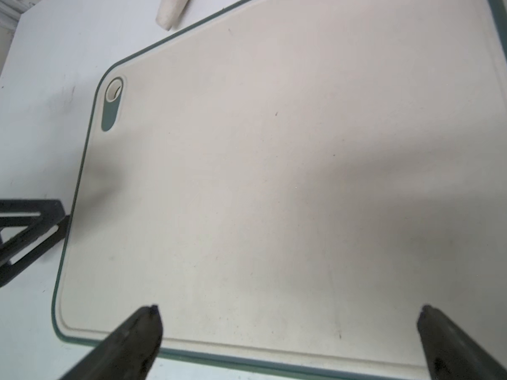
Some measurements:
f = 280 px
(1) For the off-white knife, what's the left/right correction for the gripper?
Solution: Left by 12.0 centimetres
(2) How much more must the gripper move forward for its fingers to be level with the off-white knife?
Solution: Roughly 28.7 centimetres
